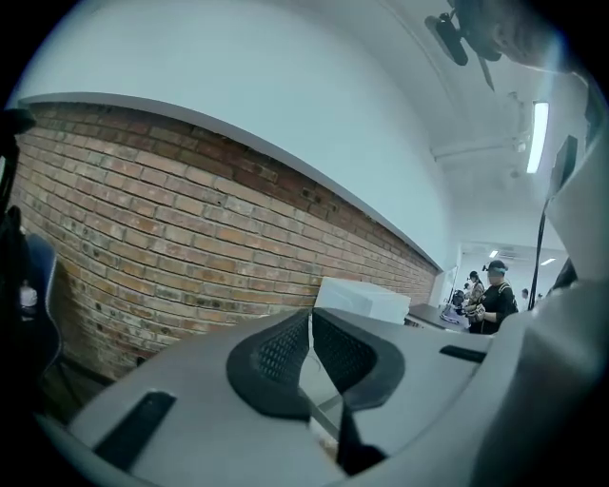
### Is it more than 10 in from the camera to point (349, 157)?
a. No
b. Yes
b. Yes

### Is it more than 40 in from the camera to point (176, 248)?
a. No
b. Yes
a. No

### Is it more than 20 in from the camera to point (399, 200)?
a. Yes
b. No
a. Yes

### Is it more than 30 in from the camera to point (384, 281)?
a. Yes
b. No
a. Yes

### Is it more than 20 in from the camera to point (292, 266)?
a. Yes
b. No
a. Yes

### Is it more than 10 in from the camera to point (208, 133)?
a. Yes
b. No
a. Yes

